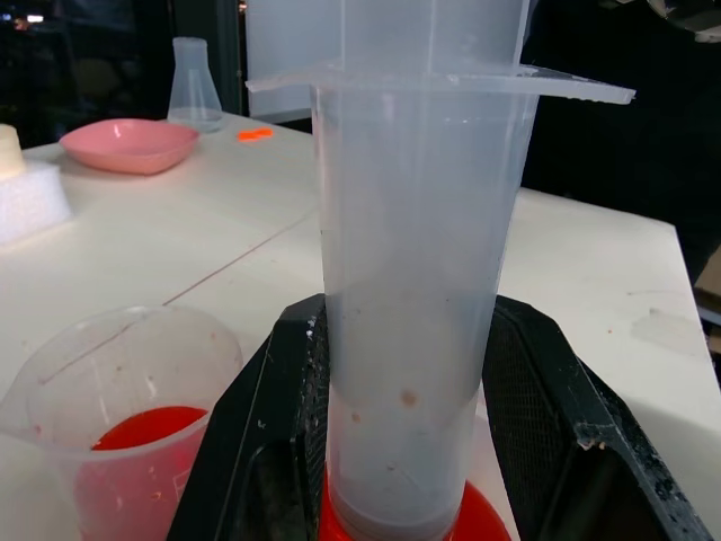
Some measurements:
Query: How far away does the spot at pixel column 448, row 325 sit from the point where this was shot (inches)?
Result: 3.1 in.
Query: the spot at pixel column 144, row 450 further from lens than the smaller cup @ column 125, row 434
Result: No.
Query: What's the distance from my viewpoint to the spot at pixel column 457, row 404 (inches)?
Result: 3.5 in.
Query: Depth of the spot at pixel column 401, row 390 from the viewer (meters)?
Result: 0.083 m.
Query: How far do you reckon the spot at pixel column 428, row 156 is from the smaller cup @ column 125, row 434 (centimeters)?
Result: 19.1 cm.
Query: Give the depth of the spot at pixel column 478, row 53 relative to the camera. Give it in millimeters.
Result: 69 mm.
